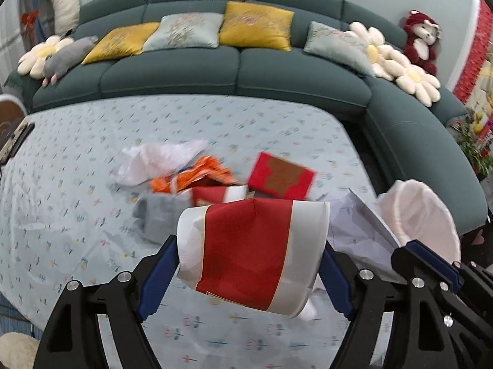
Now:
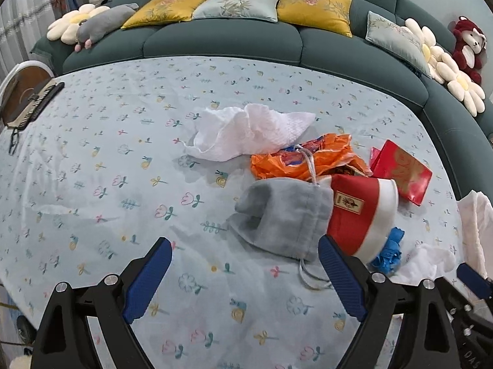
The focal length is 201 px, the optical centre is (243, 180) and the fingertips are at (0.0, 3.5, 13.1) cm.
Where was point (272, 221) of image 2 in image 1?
[151, 222]
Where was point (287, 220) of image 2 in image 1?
[160, 221]
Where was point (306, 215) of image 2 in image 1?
[170, 216]
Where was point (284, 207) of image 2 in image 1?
[156, 213]
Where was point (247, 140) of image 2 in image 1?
[149, 169]
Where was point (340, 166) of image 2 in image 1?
[196, 180]
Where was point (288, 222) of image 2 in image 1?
[160, 222]
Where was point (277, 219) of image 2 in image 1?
[153, 220]
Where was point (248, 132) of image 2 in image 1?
[147, 164]
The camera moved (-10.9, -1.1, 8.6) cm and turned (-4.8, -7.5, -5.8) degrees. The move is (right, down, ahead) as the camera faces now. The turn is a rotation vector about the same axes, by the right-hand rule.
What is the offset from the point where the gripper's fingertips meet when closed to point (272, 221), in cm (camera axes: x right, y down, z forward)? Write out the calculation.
Match in image 1: (151, 222)
Lens distortion: too large to triangulate
Depth by eye ≈ 15.4 cm
Right of the camera = (x - centre x) × depth / focal length = (272 - 243) × 15.4 / 201 = 2.2 cm
Down from the camera = (y - centre y) × depth / focal length = (221 - 180) × 15.4 / 201 = 3.1 cm
Offset = (right, down, depth) - fingertips = (2.2, 3.1, 15.4) - (0.0, 3.5, 13.1) = (2.2, -0.4, 2.3) cm
Between the fingers? no
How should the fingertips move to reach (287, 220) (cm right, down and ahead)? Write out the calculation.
Match in image 1: (160, 221)
Lens distortion: too large to triangulate
Depth by eye ≈ 15.4 cm
Right of the camera ≈ 3.5 cm
Down from the camera ≈ 3.2 cm
Offset = (right, down, depth) - fingertips = (3.5, 3.2, 15.4) - (0.0, 3.5, 13.1) = (3.5, -0.3, 2.3) cm
Between the fingers? no
